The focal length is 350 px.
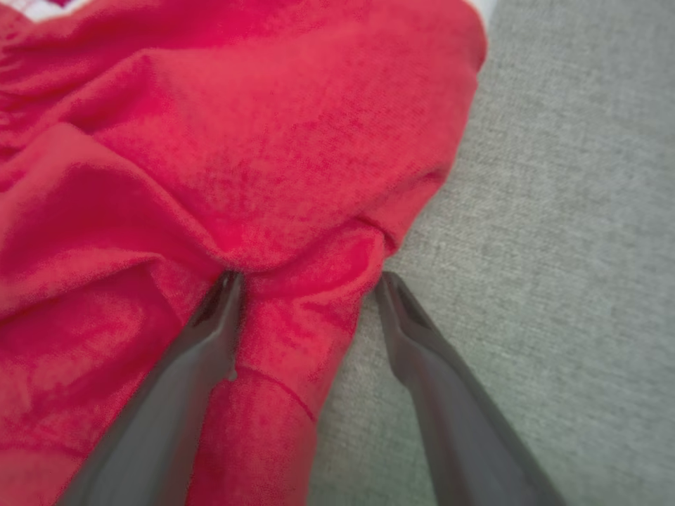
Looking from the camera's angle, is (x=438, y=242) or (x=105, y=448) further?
(x=438, y=242)

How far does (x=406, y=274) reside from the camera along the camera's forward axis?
101 mm

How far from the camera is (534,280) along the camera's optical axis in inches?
3.95

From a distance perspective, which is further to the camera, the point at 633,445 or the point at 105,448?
the point at 633,445

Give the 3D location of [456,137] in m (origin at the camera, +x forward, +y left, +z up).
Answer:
(0.104, -0.034, 0.033)

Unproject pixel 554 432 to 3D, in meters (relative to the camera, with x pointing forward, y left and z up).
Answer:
(0.092, -0.054, -0.045)

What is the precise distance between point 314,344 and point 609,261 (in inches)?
3.27

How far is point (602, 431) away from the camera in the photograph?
92mm

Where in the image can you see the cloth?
[198, 140]

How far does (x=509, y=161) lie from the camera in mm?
109

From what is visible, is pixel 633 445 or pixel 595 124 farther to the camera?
pixel 595 124

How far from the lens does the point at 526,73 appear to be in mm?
117

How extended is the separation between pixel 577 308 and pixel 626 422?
0.097 ft

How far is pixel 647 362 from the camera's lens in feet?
0.314

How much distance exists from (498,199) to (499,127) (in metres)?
0.024

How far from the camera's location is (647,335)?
0.319ft

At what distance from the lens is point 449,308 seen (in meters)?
0.099

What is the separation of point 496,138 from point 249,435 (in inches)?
4.32
